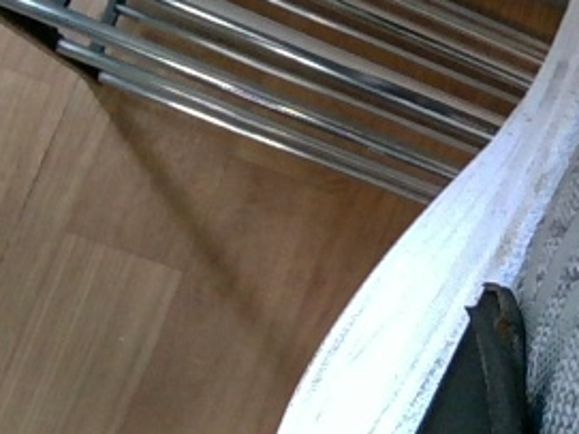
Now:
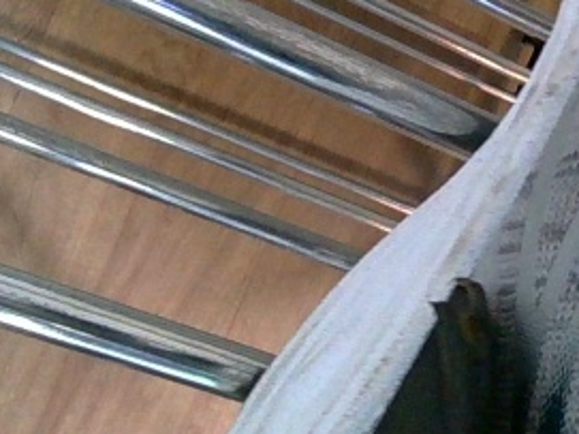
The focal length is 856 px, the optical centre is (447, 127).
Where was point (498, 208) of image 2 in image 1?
moved
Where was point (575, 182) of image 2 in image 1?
moved
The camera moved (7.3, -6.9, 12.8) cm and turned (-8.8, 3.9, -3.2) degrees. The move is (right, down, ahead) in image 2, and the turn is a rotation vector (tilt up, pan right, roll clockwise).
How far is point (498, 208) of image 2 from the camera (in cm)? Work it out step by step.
Match in image 1: it moved, so can't triangulate
Depth by eye ≈ 11.9 cm
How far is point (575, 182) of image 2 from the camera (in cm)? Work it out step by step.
Match in image 1: it moved, so can't triangulate
Depth by eye ≈ 10.0 cm
